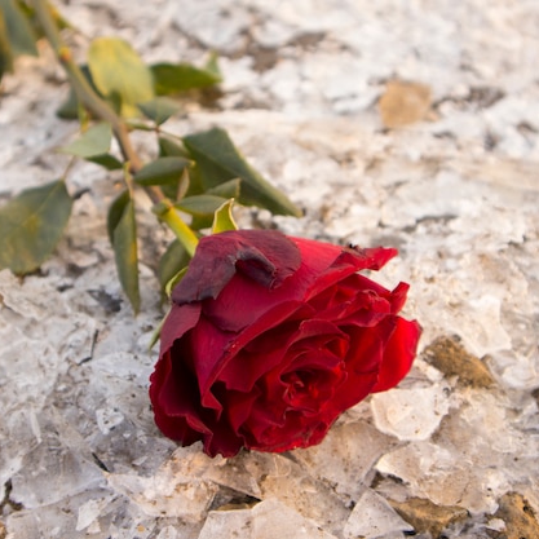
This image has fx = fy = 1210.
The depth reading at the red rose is 0.327 m.
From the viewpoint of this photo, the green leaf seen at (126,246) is 0.413 m away.
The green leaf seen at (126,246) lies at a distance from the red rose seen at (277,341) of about 0.104 m.
